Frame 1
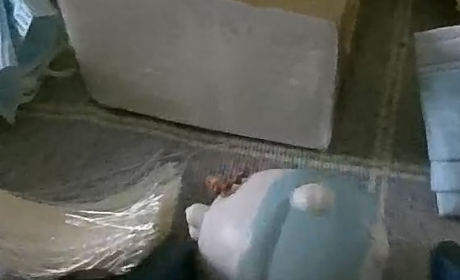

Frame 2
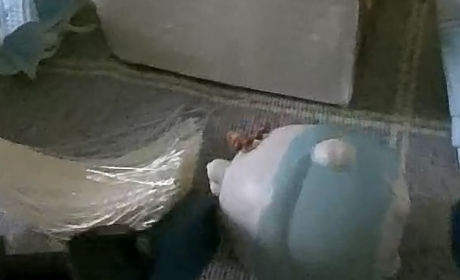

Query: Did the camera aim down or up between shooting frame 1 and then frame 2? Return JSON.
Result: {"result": "down"}
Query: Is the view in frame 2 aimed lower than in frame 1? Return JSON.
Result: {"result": "yes"}
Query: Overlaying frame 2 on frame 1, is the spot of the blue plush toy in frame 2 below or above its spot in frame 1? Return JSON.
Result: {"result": "above"}
